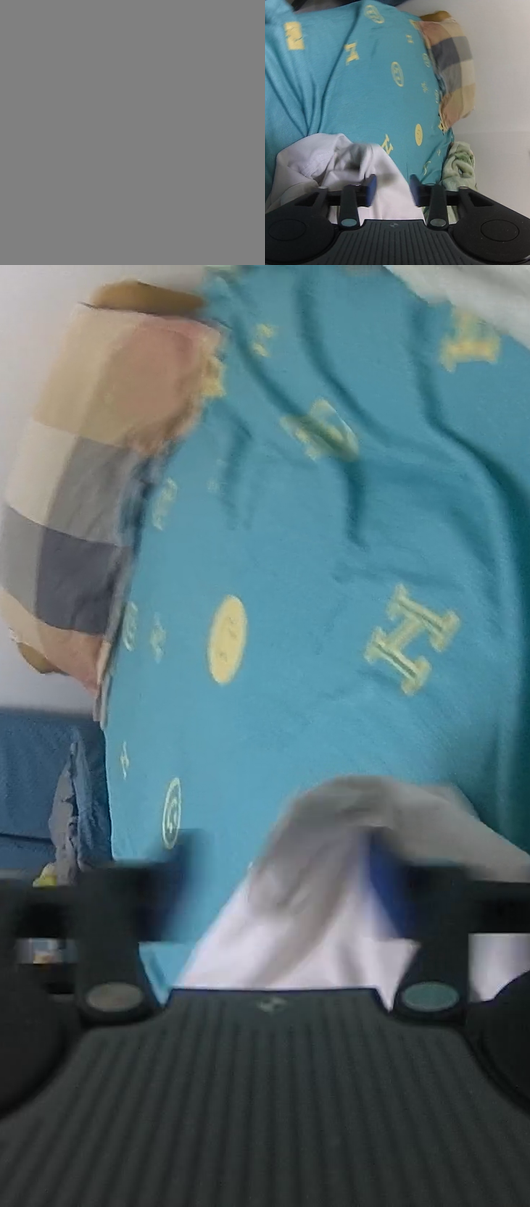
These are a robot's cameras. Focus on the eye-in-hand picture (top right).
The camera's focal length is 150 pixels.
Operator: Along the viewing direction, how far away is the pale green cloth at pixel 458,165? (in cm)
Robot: 84.0
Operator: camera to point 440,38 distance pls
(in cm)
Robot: 71.4
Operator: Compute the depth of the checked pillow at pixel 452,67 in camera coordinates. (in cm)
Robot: 82.5
